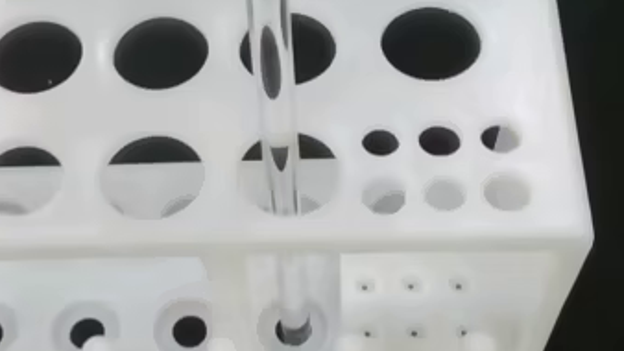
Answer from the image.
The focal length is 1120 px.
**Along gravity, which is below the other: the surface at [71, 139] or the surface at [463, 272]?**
surface at [463, 272]

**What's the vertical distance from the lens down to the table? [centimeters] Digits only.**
28.8

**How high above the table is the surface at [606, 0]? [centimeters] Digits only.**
0.0

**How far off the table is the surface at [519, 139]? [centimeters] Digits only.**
8.9

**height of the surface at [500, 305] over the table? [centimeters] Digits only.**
2.4

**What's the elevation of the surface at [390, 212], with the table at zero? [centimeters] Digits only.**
8.7

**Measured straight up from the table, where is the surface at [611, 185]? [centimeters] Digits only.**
0.0

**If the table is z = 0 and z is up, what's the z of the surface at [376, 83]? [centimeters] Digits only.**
8.9

